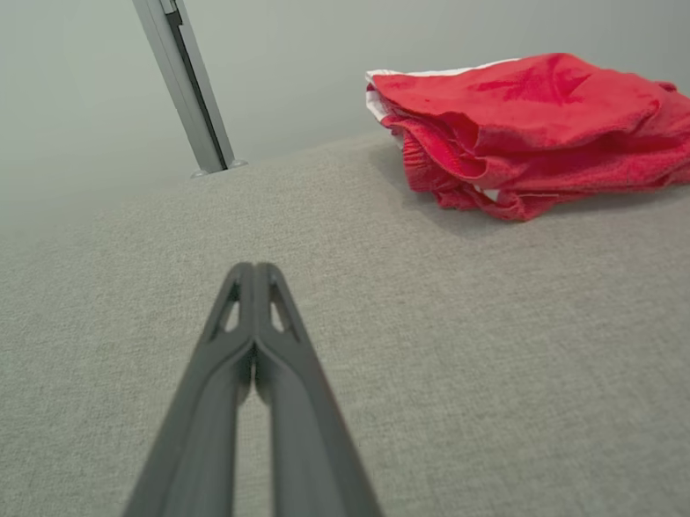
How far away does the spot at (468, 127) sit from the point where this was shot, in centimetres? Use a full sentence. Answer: The spot at (468, 127) appears at a camera distance of 25.4 centimetres.
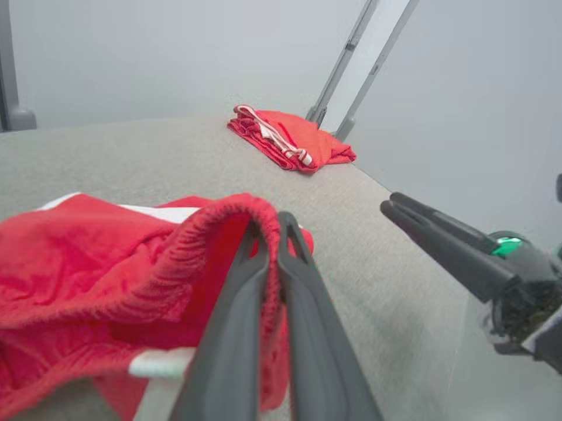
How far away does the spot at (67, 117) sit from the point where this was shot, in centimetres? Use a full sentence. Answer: The spot at (67, 117) appears at a camera distance of 56.8 centimetres.
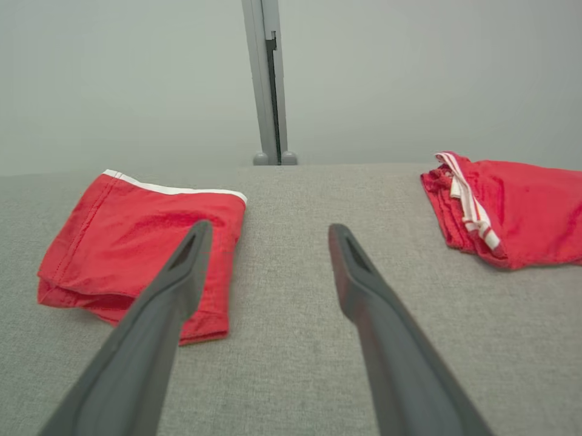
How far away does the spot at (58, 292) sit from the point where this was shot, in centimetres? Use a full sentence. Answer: The spot at (58, 292) appears at a camera distance of 20.7 centimetres.
